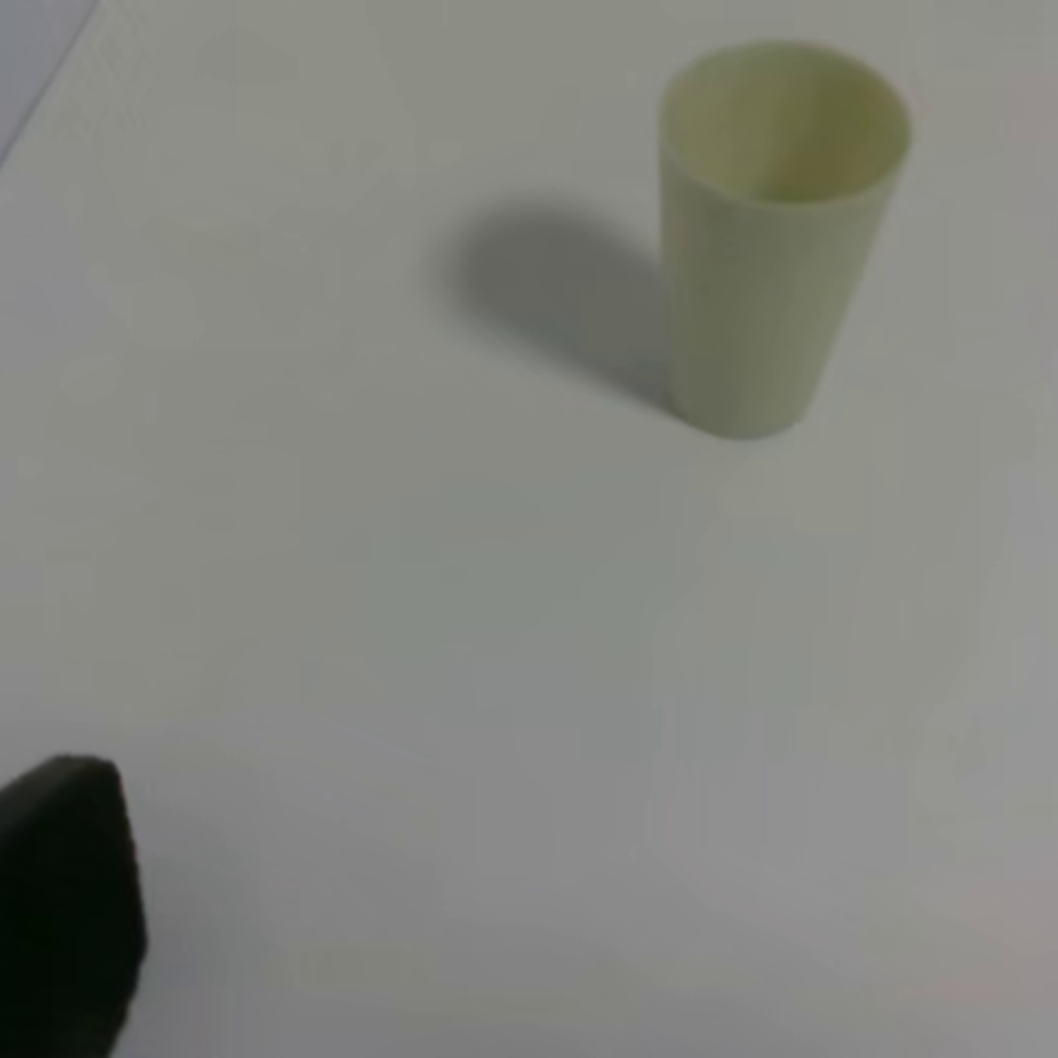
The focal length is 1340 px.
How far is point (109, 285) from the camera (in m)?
0.453
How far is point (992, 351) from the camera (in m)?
0.441
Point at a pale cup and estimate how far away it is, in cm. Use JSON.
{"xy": [774, 232], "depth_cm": 32.0}
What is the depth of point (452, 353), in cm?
43.5
